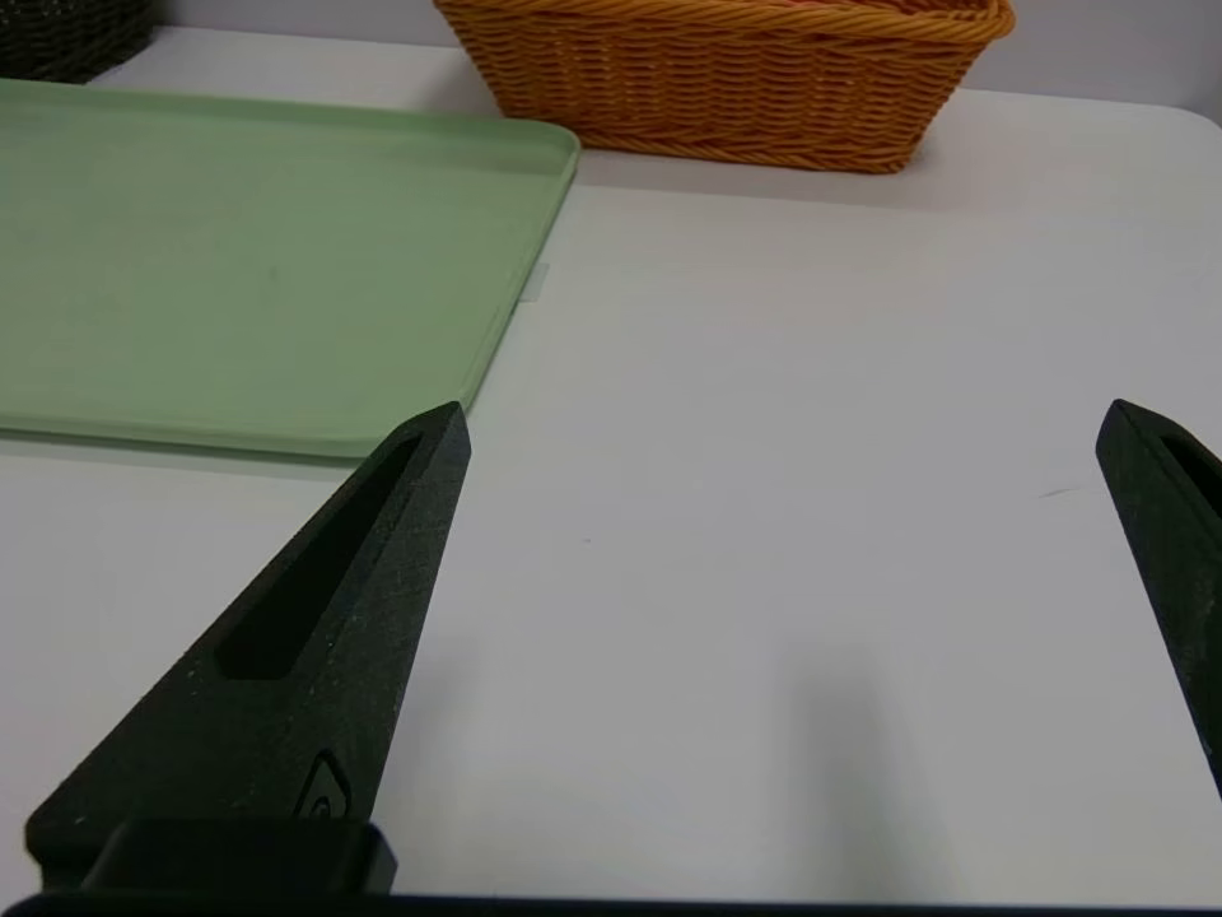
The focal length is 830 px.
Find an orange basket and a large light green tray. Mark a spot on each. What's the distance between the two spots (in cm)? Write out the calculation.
Orange basket: at (807, 84), depth ≈ 40.5 cm
Large light green tray: at (201, 271), depth ≈ 33.8 cm
Gap across the image ≈ 27.9 cm
Depth gap = 40.5 - 33.8 = 6.7 cm
Distance = √(gap across the image² + depth gap²) = √(27.9² + 6.7²) = 28.7 cm
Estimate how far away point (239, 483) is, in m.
0.255
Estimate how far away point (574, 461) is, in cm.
27.1
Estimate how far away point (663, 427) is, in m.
0.286
